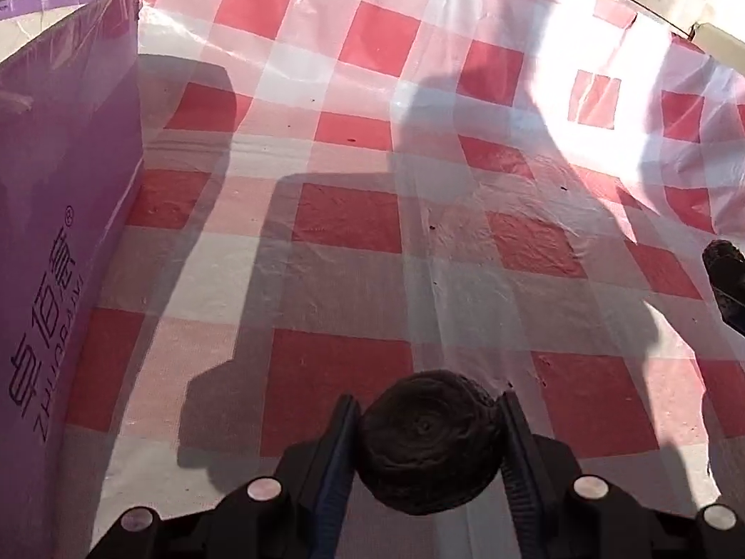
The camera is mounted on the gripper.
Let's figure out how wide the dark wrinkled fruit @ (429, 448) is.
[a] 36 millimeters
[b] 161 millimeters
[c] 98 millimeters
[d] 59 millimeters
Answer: a
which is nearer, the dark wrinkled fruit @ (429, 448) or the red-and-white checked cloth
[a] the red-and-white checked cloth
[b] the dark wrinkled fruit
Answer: b
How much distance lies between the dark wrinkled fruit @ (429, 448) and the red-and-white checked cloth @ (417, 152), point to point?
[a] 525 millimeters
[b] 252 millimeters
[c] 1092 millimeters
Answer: b
